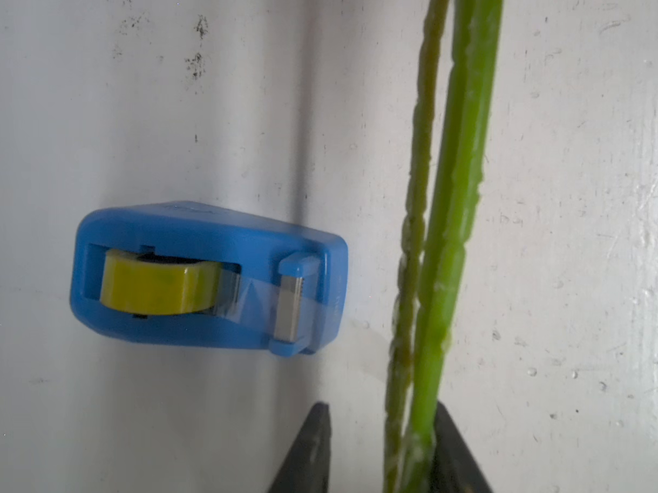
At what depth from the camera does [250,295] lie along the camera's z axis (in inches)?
6.74

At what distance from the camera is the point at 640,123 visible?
0.457 ft

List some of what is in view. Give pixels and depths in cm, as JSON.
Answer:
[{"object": "tape dispenser", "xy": [205, 282], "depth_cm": 16.5}, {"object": "stems", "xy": [452, 175], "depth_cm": 7.2}]

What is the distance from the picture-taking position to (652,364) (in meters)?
0.15

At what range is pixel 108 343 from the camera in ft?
0.80

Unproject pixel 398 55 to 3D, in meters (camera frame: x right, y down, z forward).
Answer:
(0.035, -0.090, 0.172)

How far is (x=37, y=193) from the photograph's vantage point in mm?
253

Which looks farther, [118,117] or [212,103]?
[118,117]

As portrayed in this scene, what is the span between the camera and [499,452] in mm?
171

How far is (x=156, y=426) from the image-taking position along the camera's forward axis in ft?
0.77

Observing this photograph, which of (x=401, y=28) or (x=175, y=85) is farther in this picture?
(x=175, y=85)

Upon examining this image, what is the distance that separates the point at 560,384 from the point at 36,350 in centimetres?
30.5

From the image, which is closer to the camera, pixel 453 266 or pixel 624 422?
pixel 453 266

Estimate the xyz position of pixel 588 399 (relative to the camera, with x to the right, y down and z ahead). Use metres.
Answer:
(0.117, 0.064, 0.156)

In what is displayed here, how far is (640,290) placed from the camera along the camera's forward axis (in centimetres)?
14.5

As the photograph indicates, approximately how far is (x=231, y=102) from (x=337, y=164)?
0.07 m

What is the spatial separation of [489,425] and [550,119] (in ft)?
0.45

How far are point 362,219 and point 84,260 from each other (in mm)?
126
